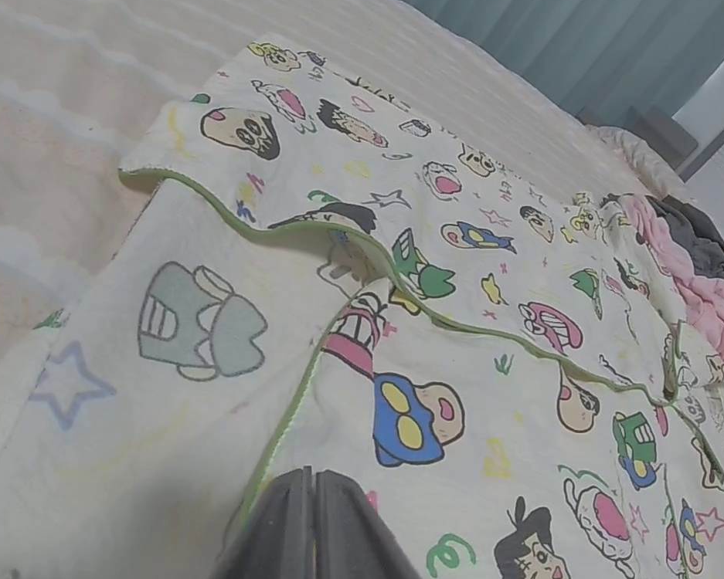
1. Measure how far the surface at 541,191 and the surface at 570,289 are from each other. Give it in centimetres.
19.2 centimetres.
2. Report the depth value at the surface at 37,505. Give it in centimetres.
7.2 centimetres.
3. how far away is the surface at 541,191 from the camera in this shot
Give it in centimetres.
43.6 centimetres.
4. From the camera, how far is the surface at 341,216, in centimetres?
17.6 centimetres.
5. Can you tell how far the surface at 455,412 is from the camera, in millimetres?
166 millimetres.
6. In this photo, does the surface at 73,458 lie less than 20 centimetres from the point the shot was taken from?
Yes.
